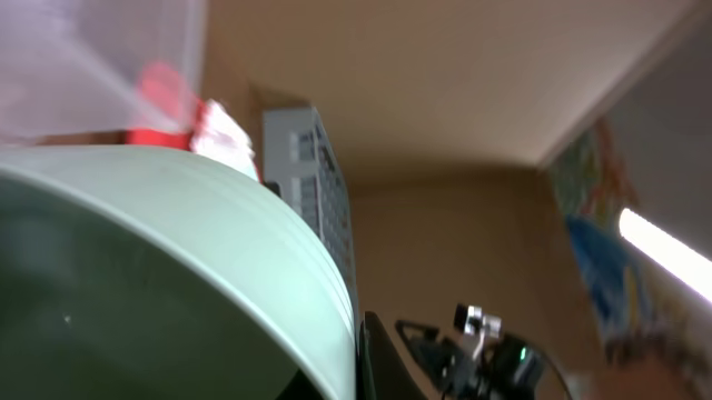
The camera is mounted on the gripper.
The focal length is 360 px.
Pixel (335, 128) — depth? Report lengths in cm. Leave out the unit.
82.1
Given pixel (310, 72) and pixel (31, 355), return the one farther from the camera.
pixel (310, 72)
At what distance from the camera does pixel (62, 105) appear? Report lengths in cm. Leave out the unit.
18.1
